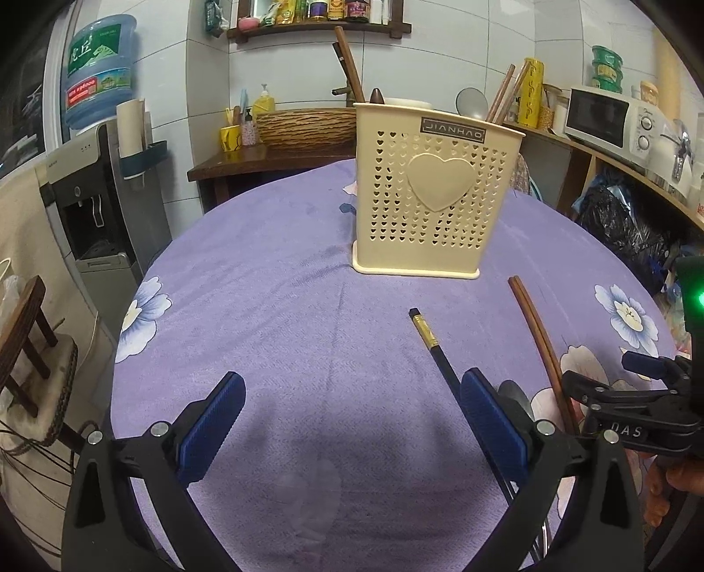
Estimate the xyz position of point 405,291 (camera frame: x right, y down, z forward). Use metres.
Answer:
(0.047, -0.003, 0.237)

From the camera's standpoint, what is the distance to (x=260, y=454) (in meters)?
0.125

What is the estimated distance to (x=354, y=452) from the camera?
0.429 feet

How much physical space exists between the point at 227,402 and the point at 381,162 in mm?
184

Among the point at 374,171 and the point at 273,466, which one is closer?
the point at 273,466

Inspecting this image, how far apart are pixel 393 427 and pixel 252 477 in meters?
0.086

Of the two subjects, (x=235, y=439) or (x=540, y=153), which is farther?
(x=540, y=153)

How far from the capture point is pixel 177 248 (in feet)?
0.935

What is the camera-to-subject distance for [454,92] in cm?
91.2

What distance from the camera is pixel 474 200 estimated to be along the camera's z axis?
0.662 feet

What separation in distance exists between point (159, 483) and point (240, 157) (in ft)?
2.998

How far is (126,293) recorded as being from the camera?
26.47 inches

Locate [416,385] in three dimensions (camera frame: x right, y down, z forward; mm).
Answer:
(41, 59, 165)

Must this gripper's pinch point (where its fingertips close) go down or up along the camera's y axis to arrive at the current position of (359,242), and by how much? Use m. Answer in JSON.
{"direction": "up", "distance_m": 0.082}

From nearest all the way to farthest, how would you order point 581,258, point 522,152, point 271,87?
1. point 581,258
2. point 271,87
3. point 522,152

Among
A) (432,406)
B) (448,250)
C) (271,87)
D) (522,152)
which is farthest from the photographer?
(522,152)

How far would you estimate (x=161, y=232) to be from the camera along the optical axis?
79.0cm

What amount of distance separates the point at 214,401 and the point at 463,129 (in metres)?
0.222

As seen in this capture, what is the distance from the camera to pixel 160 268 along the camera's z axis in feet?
0.831

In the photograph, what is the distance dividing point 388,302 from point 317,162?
0.633 metres

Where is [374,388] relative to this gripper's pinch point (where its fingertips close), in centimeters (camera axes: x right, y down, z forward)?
(1.4, 2.4, 3.3)

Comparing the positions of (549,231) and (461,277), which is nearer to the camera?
(461,277)

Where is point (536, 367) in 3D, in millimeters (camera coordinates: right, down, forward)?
(147, 57, 173)

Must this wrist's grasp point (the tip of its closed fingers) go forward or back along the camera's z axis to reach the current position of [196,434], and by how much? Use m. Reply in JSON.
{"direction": "back", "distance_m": 0.067}

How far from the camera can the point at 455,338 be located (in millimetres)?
197

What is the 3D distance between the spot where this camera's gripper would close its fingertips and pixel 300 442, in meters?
0.056

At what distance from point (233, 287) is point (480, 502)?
0.253 metres
